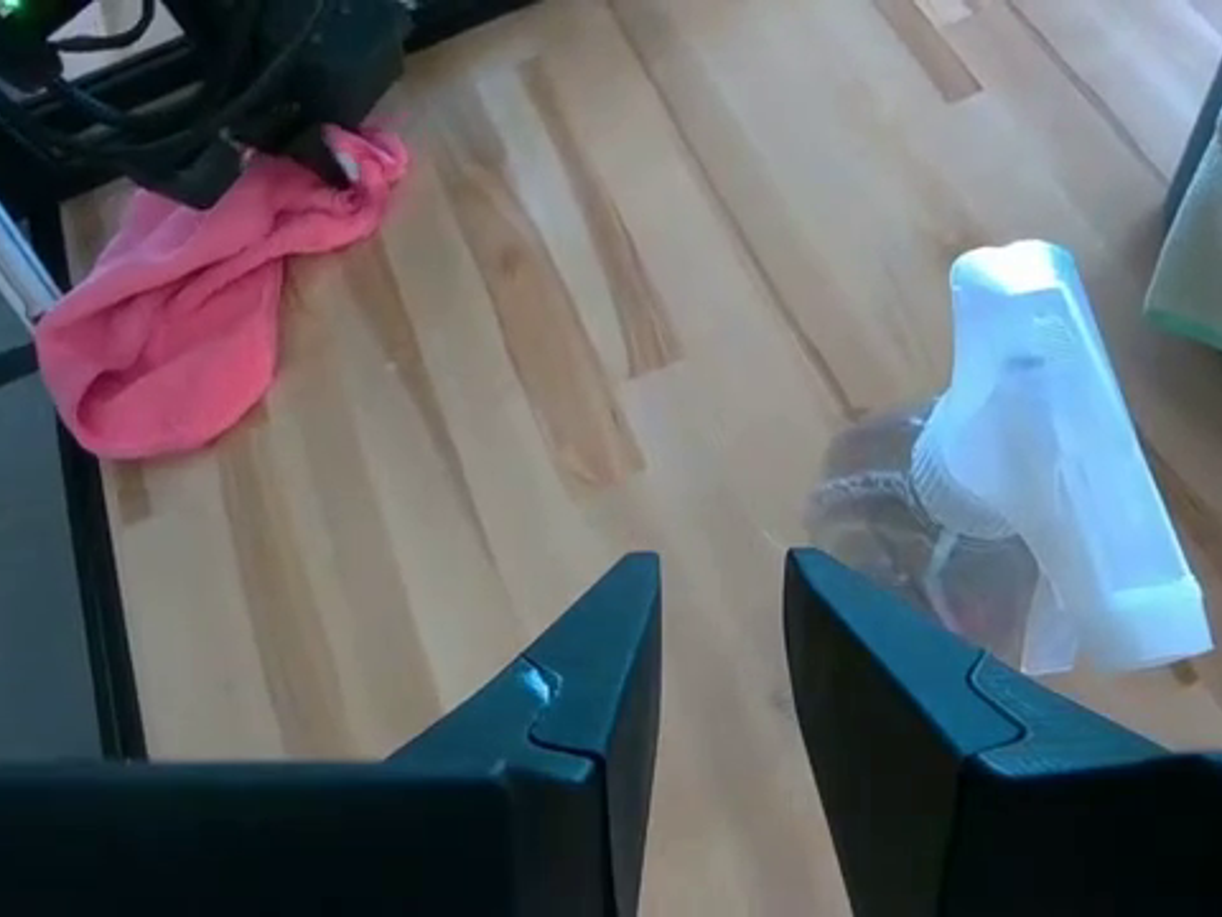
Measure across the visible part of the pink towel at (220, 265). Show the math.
Real size ≈ 19.0 cm
Opposite edges: (85, 447), (297, 163)
Size in the image = √((297 - 85)² + (447 - 163)²) = 354 px
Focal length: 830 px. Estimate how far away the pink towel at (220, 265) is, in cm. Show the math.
Distance from the camera = focal length · real size / size in the image = 830 · 19.0 / 354 = 44.5 cm
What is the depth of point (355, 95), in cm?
40.5
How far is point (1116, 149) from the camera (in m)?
0.447
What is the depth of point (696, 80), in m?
0.500
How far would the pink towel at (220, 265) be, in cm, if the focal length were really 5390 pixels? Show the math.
Distance from the camera = focal length · real size / size in the image = 5390 · 19.0 / 354 = 289.3 cm
